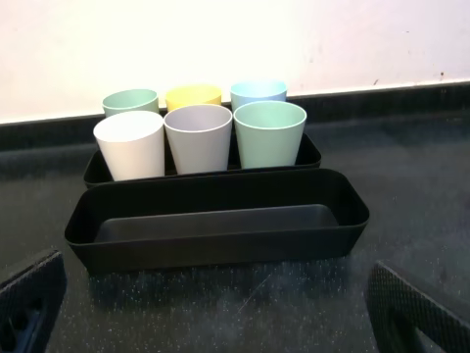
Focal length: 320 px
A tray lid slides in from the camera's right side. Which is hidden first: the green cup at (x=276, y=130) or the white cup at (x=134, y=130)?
The green cup
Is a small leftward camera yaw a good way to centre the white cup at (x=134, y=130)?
Yes
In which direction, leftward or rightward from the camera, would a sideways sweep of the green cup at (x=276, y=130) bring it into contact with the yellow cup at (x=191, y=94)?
Leftward
